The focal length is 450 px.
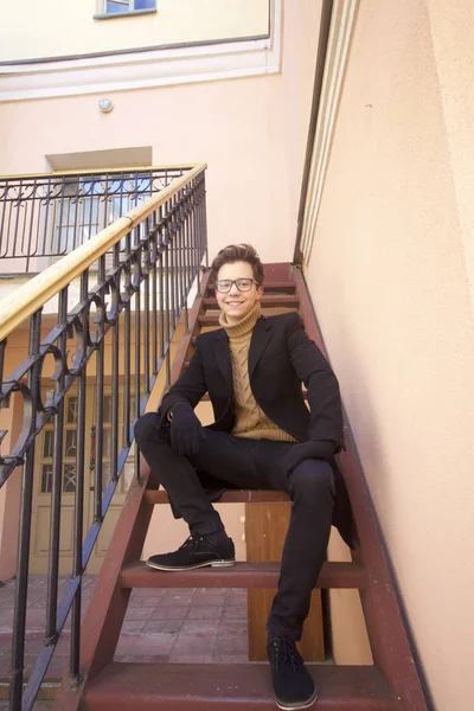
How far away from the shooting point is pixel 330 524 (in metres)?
1.22

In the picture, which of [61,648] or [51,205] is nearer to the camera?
[61,648]

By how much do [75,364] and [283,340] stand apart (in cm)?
78

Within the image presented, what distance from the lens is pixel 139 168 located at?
4.19m

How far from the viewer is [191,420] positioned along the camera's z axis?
4.94 feet

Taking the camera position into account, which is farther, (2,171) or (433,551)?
(2,171)

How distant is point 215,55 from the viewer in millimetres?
5566

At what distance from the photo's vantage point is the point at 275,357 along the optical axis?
170cm

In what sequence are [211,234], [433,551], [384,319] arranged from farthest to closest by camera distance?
[211,234] > [384,319] > [433,551]

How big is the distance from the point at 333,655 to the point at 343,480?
2.61m

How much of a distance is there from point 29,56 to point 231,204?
3549 millimetres

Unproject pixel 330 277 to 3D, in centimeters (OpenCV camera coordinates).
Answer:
(48, -40, 231)

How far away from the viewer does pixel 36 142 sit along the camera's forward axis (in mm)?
5613

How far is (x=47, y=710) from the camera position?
7.27 ft

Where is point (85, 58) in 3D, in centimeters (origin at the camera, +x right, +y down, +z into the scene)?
(-190, -373, 565)

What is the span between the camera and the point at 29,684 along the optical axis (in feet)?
3.29

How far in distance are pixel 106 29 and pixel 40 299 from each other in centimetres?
656

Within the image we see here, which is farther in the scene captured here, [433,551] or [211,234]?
[211,234]

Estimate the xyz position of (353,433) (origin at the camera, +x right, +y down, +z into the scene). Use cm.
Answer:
(48, 32, 183)

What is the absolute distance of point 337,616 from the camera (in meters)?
3.11

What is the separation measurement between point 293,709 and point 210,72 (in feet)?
20.6

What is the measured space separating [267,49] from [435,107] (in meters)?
5.68

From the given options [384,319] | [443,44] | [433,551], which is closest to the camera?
[443,44]
